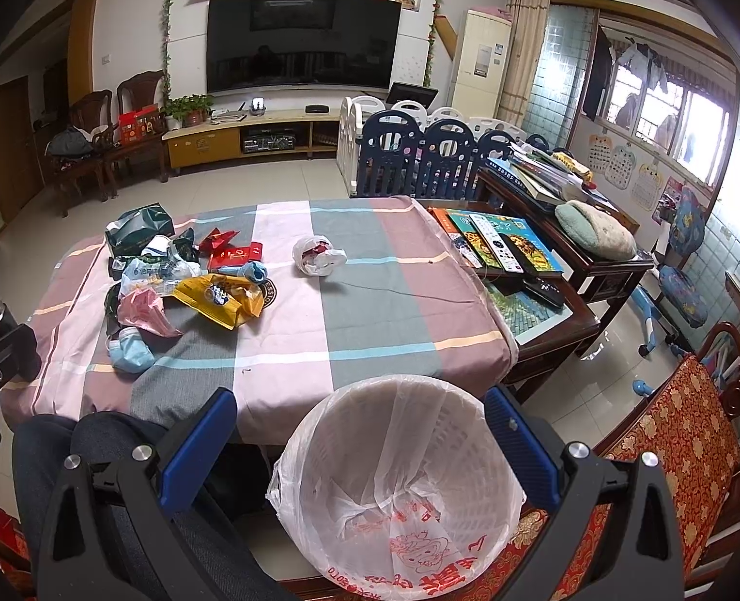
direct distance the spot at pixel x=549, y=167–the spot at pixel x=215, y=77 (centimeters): 267.5
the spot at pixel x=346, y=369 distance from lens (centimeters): 39.4
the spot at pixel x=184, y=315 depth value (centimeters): 42.2
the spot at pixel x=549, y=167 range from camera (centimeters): 70.2
